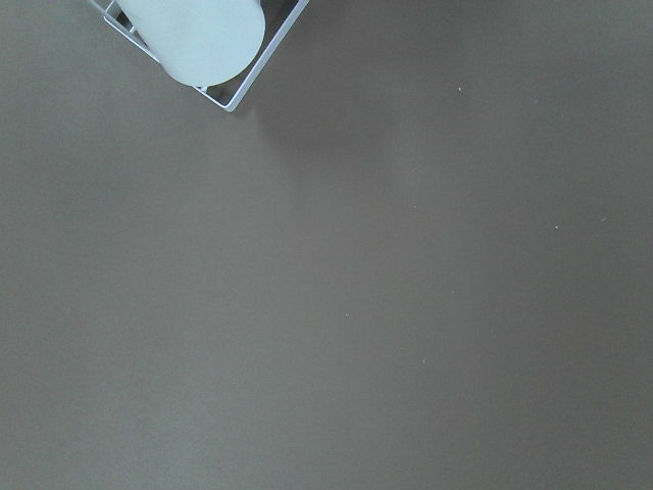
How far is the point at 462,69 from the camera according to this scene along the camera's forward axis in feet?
1.234

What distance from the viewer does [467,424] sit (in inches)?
15.27

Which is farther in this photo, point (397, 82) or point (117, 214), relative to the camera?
point (117, 214)

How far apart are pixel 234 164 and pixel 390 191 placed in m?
0.131

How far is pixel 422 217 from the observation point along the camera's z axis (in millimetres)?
384

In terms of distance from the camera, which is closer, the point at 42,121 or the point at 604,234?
the point at 604,234

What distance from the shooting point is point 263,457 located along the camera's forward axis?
0.404 m

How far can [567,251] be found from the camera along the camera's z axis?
0.375 m

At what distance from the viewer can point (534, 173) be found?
1.230ft

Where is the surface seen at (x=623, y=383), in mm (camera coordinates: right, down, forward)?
(236, 108, 376)

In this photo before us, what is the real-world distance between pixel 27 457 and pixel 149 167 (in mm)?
284

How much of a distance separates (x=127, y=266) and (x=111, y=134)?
0.114 metres

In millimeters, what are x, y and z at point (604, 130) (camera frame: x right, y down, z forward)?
(216, -92, 369)

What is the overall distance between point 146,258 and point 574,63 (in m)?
0.381

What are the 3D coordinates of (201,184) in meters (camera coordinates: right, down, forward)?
(-0.105, -0.053, 0.399)

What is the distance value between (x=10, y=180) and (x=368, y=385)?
357mm

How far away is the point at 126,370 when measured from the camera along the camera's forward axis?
1.351 feet

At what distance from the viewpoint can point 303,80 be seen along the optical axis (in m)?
0.388

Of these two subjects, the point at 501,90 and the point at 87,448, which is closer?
the point at 501,90

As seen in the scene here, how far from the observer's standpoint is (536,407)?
383 mm

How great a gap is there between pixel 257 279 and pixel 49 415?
8.90 inches
